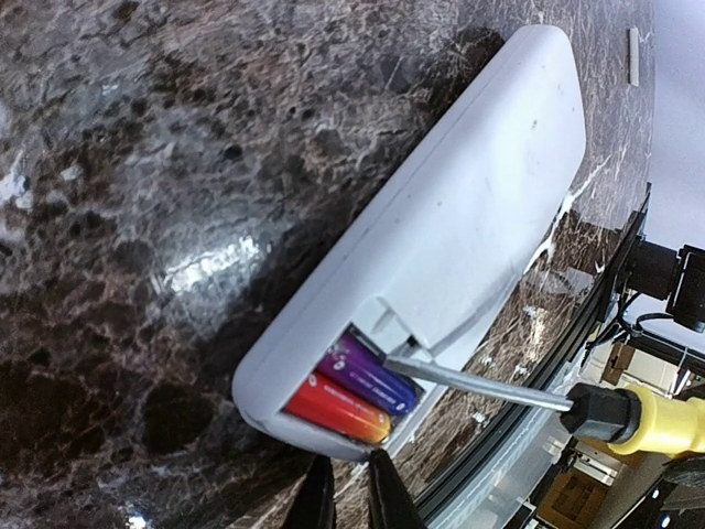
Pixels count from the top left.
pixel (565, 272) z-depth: 19.8 cm
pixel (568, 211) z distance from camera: 17.3 cm
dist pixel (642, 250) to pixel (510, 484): 29.6 cm
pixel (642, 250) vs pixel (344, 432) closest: pixel (344, 432)
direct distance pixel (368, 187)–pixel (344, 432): 5.3 cm
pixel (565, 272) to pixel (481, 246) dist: 15.1 cm
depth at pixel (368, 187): 7.8 cm
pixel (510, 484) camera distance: 31.9 cm
